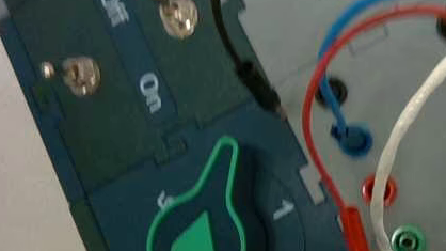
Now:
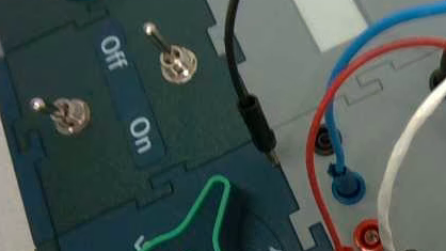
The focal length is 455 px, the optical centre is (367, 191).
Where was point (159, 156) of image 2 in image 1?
[170, 113]
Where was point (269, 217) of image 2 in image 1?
[279, 172]
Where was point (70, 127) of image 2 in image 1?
[84, 87]
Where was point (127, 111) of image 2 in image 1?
[135, 68]
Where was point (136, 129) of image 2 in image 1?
[145, 87]
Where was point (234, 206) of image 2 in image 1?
[245, 163]
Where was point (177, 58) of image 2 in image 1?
[176, 9]
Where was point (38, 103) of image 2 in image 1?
[48, 68]
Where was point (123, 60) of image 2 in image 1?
[124, 13]
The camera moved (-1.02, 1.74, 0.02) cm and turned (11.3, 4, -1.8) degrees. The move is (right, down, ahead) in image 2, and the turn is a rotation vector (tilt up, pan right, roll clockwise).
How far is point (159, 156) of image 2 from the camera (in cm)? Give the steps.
Match in image 1: (170, 113)
Lens distortion: small
Corrected for the turn = (170, 113) rotated by (-11.3, -4, 1.8) degrees = (136, 196)
Parallax in y = 196 - 156 = 40 px
Pixels from centre = 196 - 191 = 5 px
Depth = (focal length × move down - pixels from centre × move ahead) / parallax = (455 × 1.74 - 5 × 0.02) / 40 = (791.7 - 0.1) / 40 = 791.6 / 40 = 19.8 cm
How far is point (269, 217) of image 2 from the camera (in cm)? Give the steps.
Match in image 1: (279, 172)
Lens distortion: small
Corrected for the turn = (279, 172) rotated by (-11.3, -4, 1.8) degrees = (244, 259)
Parallax in y = 259 - 217 = 42 px
Pixels from centre = 259 - 191 = 68 px
Depth = (focal length × move down - pixels from centre × move ahead) / parallax = (455 × 1.74 - 68 × 0.02) / 42 = (791.7 - 1.36) / 42 = 790.34 / 42 = 18.8 cm
